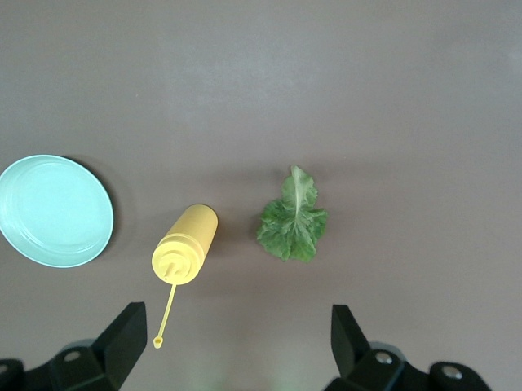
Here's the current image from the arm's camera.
Question: Gripper's leading side when heading for the leaf, camera view: left or right?
Answer: Right.

Question: To grab the leaf from the side while staying clear of the yellow squeeze bottle near (180,254), approach from its right or left side, camera's view?
Answer: Right.

Question: In a per-half count of items, which half's total, left or right, does the yellow squeeze bottle near (180,254) not add to?
Answer: Right.

